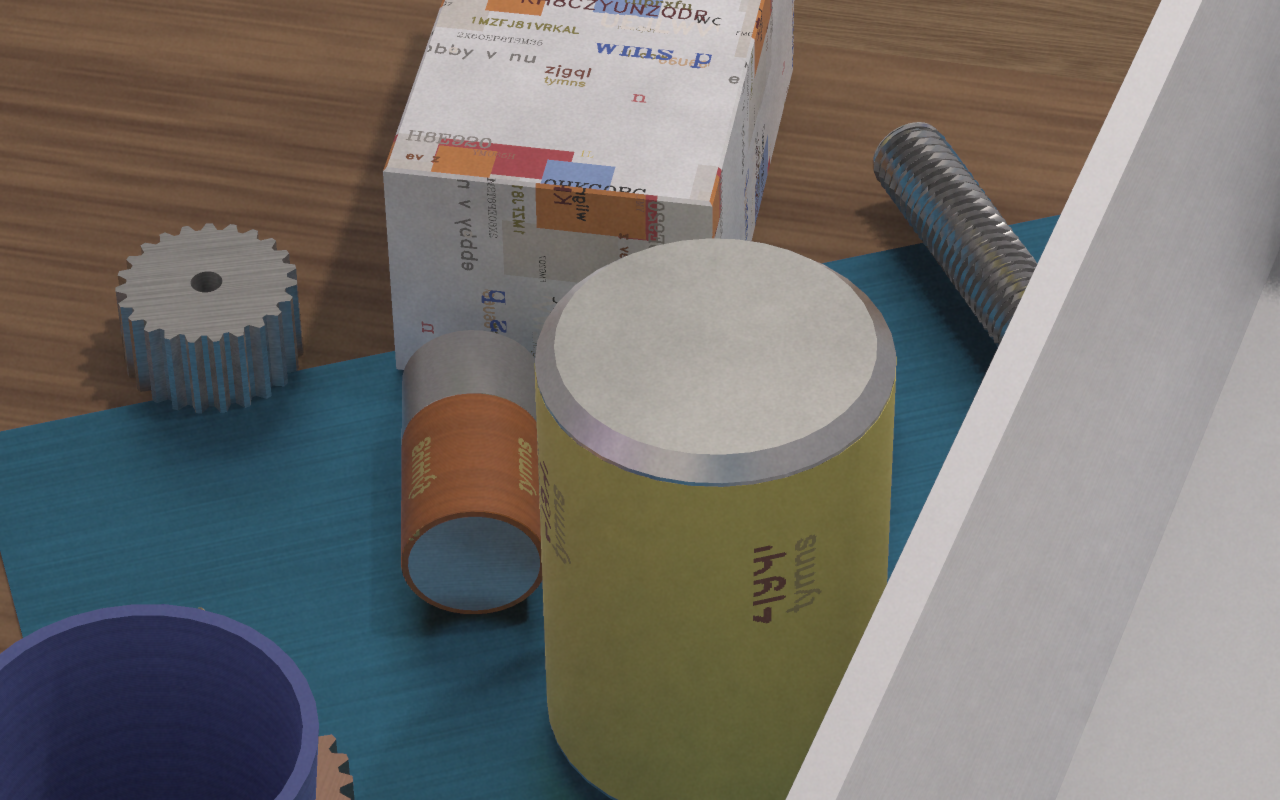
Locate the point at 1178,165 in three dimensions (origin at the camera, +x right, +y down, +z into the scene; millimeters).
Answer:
(111, -48, 847)

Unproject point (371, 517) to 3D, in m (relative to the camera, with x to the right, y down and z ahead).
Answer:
(-0.063, 0.027, 0.963)

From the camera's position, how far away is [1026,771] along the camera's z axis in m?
0.85

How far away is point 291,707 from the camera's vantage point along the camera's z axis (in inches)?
30.57

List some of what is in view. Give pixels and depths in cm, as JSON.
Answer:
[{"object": "battery", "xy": [470, 473], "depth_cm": 92.6}, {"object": "box", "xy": [573, 149], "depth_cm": 96.2}]

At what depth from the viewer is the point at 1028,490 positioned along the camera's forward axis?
772 mm

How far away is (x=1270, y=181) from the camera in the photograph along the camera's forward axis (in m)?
0.98

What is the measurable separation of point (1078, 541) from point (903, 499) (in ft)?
0.42

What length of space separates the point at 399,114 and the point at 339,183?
0.03m

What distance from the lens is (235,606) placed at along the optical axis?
37.11 inches

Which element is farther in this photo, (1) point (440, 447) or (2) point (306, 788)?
(1) point (440, 447)

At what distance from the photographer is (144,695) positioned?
79.9cm

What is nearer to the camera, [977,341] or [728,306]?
[728,306]

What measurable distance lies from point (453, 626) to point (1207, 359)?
0.18m

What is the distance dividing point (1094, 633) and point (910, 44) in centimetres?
140.5

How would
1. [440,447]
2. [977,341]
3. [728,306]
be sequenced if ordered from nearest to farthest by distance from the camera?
1. [728,306]
2. [440,447]
3. [977,341]

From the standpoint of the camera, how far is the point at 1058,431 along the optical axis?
78.7 cm

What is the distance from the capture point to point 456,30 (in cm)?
99.6
